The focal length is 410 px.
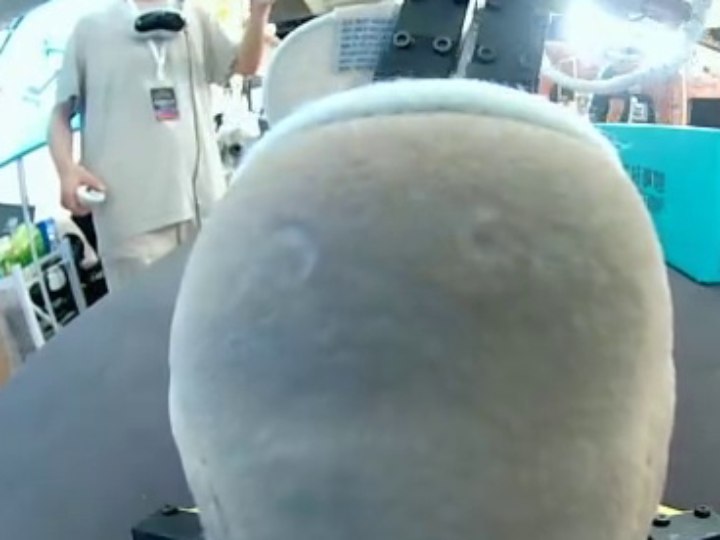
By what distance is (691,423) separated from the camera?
0.429ft

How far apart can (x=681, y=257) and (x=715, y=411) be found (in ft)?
0.76

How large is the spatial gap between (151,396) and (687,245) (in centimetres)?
44.6

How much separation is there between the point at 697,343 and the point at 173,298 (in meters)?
0.45

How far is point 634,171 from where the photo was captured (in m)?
0.38

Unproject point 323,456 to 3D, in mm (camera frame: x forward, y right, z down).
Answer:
(43, -5, 21)

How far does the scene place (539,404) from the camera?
4.1 cm

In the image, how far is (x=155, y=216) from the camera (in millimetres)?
887

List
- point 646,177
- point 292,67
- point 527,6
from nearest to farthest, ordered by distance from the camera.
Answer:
point 527,6 < point 292,67 < point 646,177

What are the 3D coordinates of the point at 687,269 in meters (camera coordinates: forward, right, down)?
(0.293, 0.297, -0.014)

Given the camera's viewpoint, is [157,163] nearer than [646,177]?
No

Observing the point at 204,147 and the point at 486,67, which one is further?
the point at 204,147

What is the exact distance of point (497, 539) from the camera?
1.47 inches

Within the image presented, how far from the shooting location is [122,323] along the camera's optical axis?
350 millimetres

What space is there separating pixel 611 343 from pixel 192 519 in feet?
0.28

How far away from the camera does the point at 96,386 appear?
24.0 centimetres

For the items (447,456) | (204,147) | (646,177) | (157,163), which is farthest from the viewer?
(204,147)

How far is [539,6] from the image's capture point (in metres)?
0.10

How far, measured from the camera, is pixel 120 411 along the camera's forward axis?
20.8 centimetres

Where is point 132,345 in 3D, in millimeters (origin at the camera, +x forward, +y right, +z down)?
(297, -189, 52)

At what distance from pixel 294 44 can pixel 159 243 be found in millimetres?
892

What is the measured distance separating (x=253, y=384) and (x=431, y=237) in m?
0.03

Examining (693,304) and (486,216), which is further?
(693,304)
